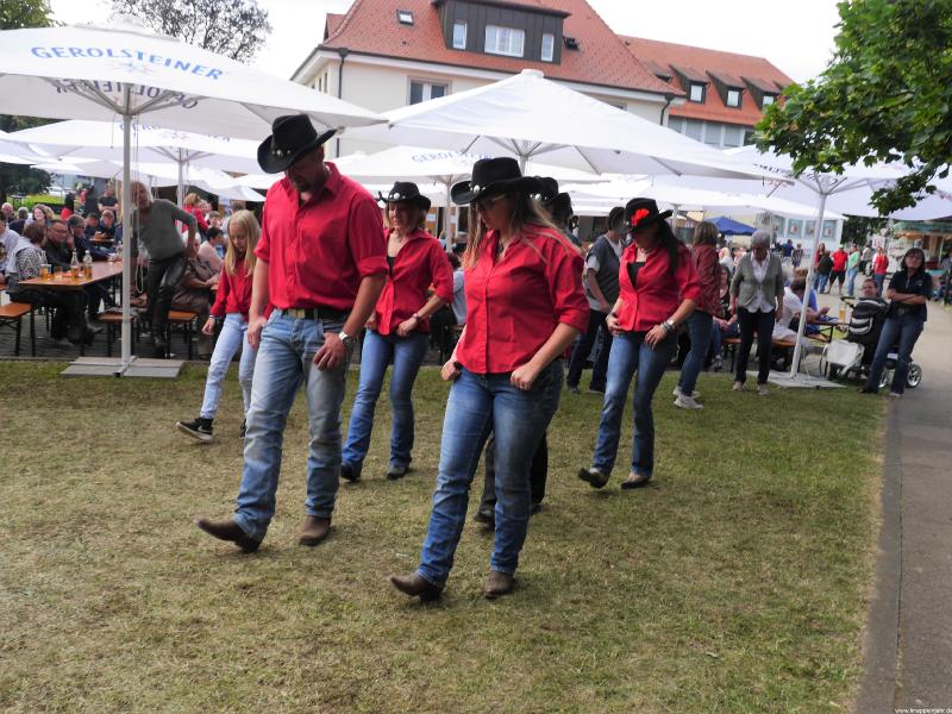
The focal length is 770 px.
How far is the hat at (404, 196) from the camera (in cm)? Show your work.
Edge pixels: (383, 198), (430, 208)
Real span: about 26.2 cm
Apparent span = sqrt((430 - 383)^2 + (208 - 198)^2) = 48 px
Distance = focal length * real span / apparent span = 770 * 26.2 / 48 = 420.3 cm
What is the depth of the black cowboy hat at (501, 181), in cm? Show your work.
Edge pixels: (449, 195), (538, 181)
Real span: about 34.0 cm
Apparent span = sqrt((538 - 449)^2 + (195 - 181)^2) = 90 px
Distance = focal length * real span / apparent span = 770 * 34.0 / 90 = 290.9 cm
